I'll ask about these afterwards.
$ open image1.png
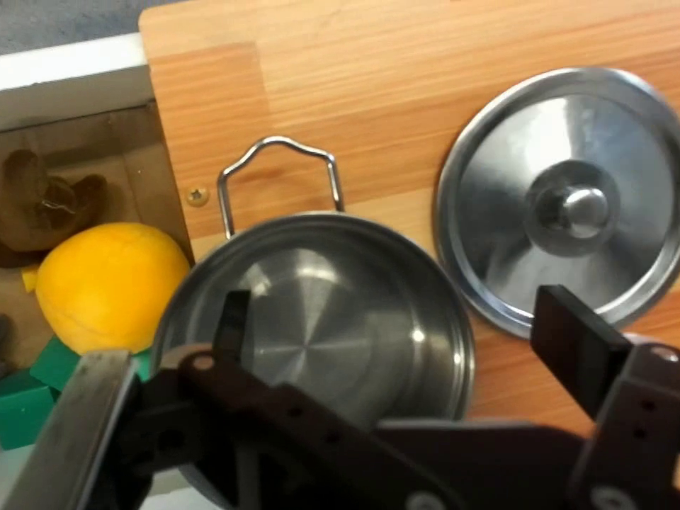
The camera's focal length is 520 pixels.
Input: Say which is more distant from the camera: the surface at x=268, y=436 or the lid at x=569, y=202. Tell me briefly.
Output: The lid at x=569, y=202 sits farther back.
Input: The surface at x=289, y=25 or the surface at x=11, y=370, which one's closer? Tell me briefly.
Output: It looks like the surface at x=289, y=25 is nearer.
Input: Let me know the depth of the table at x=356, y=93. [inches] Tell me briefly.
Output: 7.5 inches or so.
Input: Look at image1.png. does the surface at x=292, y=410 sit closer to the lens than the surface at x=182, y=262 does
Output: yes
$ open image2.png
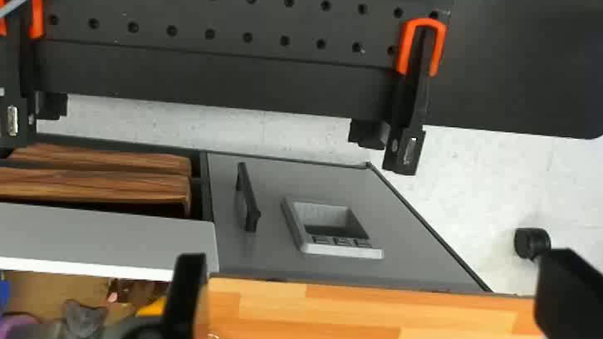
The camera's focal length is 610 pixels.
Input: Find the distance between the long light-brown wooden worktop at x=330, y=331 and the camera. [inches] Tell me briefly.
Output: Maybe 26.6 inches.
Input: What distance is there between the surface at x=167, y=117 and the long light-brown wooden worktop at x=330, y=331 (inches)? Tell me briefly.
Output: Roughly 24.0 inches.
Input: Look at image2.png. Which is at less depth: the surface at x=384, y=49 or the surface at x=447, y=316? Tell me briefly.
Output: I'd say the surface at x=384, y=49.
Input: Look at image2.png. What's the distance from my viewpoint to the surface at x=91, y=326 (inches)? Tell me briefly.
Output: Approximately 28.0 inches.
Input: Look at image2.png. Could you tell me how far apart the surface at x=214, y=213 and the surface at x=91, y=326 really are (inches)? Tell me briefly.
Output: Straight line: 8.6 inches.
